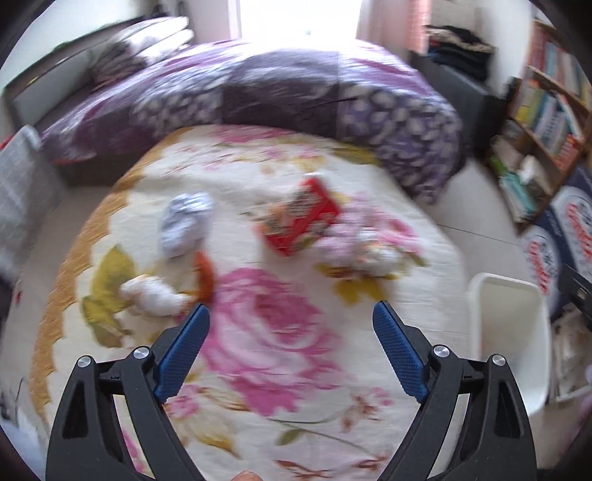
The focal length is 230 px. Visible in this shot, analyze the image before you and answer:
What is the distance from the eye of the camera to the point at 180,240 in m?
0.228

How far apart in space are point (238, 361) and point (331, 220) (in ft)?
0.563

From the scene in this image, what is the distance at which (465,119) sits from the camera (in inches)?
31.25

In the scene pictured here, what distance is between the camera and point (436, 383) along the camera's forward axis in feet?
0.170

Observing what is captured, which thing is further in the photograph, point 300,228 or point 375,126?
point 375,126

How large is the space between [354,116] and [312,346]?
1.330 ft

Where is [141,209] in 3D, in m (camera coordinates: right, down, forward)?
(-0.234, -0.055, 0.299)

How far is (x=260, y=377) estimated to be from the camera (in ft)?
0.606

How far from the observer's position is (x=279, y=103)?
1.290 ft

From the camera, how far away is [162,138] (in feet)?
1.583

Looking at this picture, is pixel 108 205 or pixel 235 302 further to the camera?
pixel 108 205

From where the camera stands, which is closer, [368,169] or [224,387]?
[224,387]

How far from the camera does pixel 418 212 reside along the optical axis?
32.7cm

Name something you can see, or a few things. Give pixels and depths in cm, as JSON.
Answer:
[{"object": "flowered bed", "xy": [281, 370], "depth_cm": 18.9}, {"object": "orange scrap", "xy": [205, 276], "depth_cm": 22.3}]

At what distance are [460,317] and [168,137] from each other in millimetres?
622

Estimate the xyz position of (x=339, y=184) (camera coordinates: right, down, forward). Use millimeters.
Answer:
(69, -86, 314)

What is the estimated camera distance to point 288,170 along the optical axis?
324 mm

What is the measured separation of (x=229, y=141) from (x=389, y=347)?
40.2 centimetres
